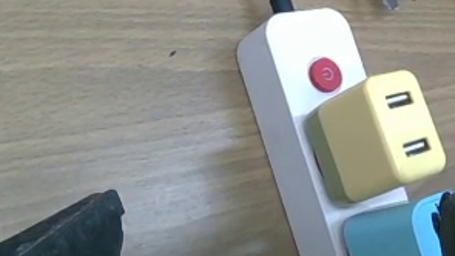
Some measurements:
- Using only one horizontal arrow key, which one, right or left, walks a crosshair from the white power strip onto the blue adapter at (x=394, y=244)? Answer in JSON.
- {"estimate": "right"}
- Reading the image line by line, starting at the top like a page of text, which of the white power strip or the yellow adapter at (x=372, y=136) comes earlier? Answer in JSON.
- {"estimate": "the white power strip"}
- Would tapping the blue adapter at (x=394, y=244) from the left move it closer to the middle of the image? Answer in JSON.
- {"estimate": "no"}
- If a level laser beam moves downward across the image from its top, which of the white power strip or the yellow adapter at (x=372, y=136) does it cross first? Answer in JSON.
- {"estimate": "the white power strip"}
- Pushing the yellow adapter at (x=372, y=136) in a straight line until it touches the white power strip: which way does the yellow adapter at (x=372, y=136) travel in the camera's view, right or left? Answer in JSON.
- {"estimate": "left"}
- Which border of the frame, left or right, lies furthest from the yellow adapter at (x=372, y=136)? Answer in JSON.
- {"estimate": "left"}
